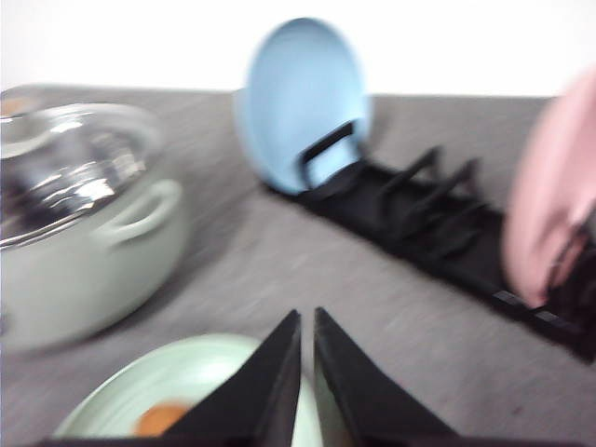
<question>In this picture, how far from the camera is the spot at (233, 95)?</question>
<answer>Estimated at 31.7 in.</answer>
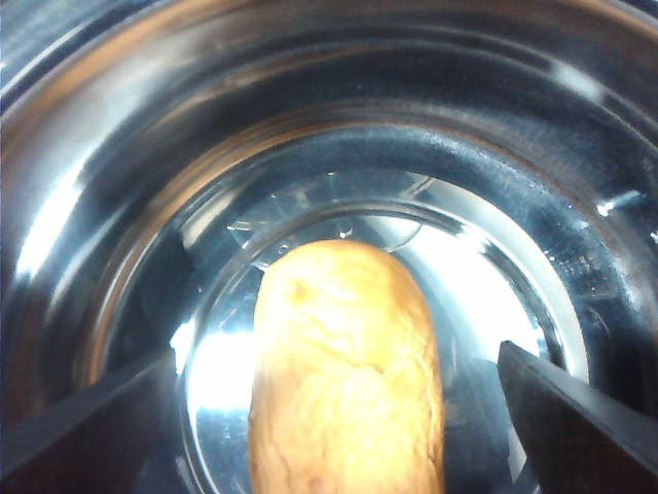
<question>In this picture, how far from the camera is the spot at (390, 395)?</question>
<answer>Estimated at 4.2 in.</answer>
